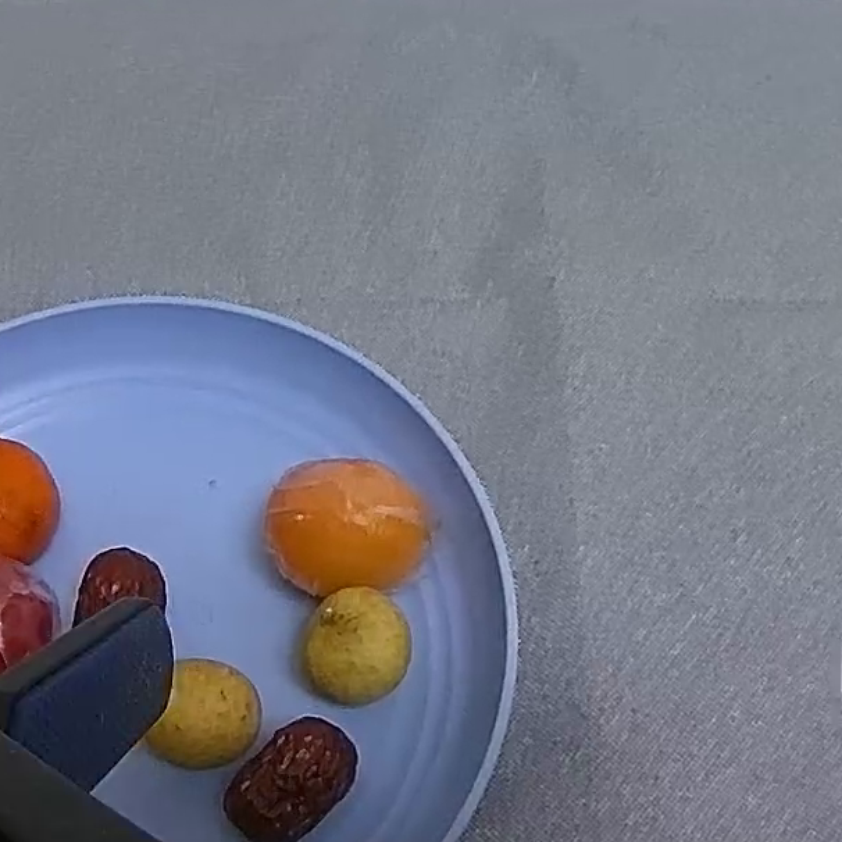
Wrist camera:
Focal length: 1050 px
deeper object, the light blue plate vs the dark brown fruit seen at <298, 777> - the light blue plate
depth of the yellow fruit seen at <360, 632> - 0.23 m
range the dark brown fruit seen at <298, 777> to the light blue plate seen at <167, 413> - 0.12 m
